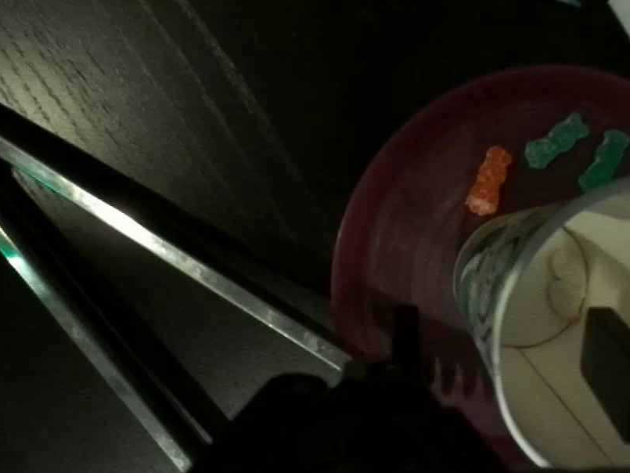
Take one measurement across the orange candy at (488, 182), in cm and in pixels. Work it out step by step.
Real span ~ 3.1 cm
Edges: (478, 215), (499, 147)
Span in pixels = sqrt((499 - 478)**2 + (215 - 147)**2) = 71 px
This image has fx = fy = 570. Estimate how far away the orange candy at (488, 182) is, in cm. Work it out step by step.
Distance = focal length * real span / span in pixels = 570 * 3.1 / 71 = 24.9 cm
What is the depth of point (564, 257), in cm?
25.8
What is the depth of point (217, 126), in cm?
24.1
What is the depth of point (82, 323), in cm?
22.5
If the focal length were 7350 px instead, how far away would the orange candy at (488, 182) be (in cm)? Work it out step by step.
Distance = focal length * real span / span in pixels = 7350 * 3.1 / 71 = 320.9 cm
